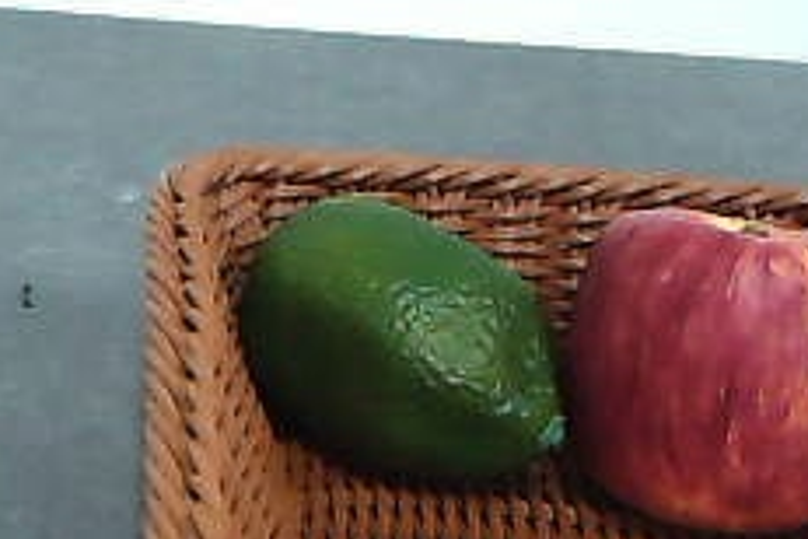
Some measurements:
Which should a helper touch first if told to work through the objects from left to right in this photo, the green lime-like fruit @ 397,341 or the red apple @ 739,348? The green lime-like fruit
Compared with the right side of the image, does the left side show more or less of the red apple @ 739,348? Less
